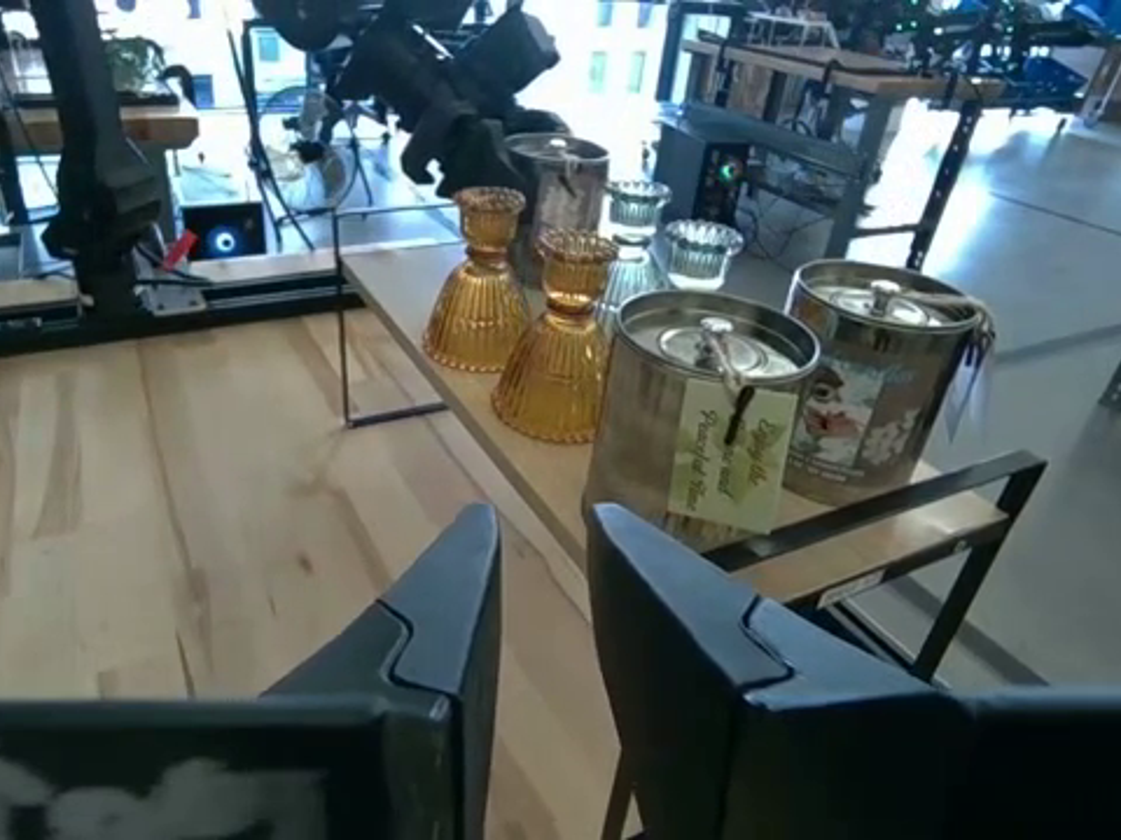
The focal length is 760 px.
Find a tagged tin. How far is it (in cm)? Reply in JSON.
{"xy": [711, 353], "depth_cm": 27.0}
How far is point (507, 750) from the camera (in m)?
0.392
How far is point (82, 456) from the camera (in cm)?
57.2
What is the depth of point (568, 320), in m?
0.372
